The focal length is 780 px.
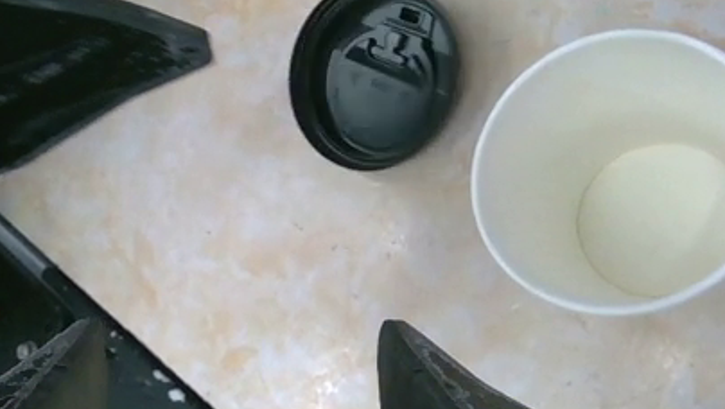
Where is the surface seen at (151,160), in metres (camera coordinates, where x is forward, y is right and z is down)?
(0.470, -0.131, -0.027)

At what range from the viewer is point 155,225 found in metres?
0.456

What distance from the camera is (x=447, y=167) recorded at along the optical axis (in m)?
0.373

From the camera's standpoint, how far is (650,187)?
1.079 ft

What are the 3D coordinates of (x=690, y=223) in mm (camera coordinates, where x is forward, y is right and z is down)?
(319, 126, 8)

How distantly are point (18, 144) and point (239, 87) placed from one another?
230mm

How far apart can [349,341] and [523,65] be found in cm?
15.2

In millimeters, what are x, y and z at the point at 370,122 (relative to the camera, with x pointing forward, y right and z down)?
(384, 3, -39)

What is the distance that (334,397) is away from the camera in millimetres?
375

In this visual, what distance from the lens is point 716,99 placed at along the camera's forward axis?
0.874ft

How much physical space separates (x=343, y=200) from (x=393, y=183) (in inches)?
1.12

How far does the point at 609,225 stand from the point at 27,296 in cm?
36.2

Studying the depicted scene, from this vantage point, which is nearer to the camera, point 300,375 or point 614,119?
point 614,119

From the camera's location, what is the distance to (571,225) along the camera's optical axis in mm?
337

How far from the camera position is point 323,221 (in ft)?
1.310

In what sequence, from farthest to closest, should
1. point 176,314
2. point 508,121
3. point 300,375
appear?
point 176,314 → point 300,375 → point 508,121

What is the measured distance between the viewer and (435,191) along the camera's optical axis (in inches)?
14.72

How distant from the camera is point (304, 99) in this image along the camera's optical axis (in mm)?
391

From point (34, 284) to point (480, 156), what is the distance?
34.9 centimetres

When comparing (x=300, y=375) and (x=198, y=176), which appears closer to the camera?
(x=300, y=375)

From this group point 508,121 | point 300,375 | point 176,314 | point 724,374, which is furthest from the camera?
point 176,314

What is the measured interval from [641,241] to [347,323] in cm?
13.8
